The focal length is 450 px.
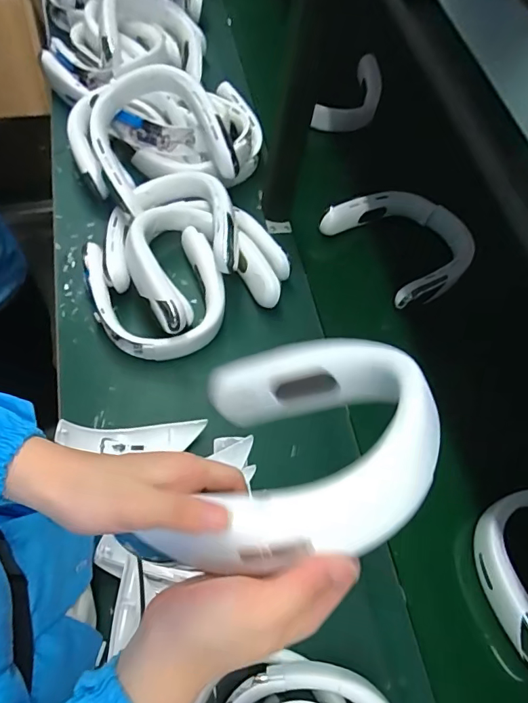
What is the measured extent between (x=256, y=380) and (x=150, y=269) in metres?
0.300

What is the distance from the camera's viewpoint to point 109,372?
62.8 centimetres

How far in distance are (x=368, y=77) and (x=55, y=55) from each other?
2.016 feet

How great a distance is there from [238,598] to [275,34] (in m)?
1.340

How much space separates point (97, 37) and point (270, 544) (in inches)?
41.34

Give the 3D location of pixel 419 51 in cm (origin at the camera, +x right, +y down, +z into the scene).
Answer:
(33.3, -64.5, 110.7)

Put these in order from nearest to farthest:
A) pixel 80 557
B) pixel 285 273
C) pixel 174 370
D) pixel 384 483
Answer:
pixel 384 483, pixel 80 557, pixel 174 370, pixel 285 273

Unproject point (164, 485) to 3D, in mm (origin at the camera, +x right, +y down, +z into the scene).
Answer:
(-55, 75, 240)

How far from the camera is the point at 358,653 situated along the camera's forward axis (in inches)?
18.70

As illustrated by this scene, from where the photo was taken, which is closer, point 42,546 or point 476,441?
point 42,546

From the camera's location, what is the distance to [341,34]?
121.2 cm

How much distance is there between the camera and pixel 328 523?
22.4cm

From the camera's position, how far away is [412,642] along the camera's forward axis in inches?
19.96

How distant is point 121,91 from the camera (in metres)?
0.743

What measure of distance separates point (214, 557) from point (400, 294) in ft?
1.880

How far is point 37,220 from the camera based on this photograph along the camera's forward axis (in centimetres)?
168.8

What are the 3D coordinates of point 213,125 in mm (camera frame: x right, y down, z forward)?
(-78, -329, 716)

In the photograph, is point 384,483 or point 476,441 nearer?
point 384,483

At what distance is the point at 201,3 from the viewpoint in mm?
1094

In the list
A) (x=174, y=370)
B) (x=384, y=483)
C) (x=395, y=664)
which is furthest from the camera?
(x=174, y=370)

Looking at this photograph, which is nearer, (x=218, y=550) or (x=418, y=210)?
(x=218, y=550)

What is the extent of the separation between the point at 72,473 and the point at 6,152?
49.43 inches

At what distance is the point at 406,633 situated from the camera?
51.0cm
